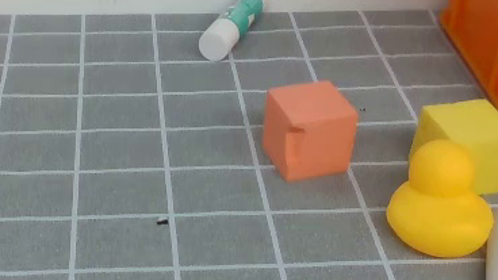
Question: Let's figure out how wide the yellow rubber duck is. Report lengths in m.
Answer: 0.045

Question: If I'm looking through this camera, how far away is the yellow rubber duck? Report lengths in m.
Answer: 0.392

